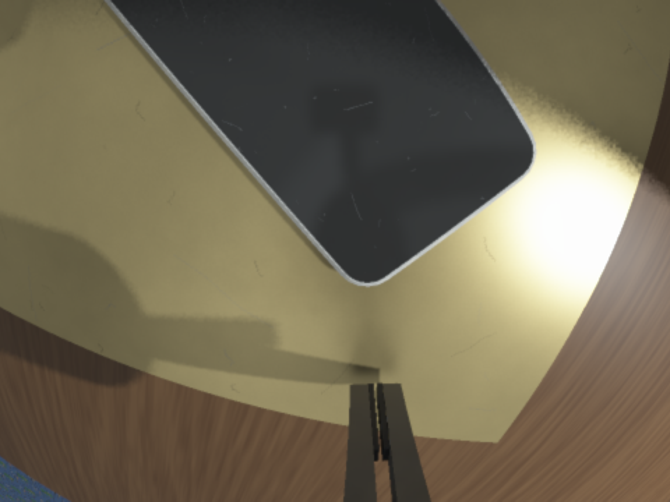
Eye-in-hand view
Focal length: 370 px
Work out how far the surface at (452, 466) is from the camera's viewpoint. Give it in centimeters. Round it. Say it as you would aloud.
sixteen centimetres
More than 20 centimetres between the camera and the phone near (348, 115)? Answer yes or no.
no
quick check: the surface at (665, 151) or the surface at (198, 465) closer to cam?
the surface at (665, 151)
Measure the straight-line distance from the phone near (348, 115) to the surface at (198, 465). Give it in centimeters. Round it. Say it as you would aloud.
nineteen centimetres
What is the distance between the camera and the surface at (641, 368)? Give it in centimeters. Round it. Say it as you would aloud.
fourteen centimetres
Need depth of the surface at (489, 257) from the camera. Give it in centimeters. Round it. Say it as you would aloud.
twelve centimetres
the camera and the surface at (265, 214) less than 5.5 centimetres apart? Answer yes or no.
no
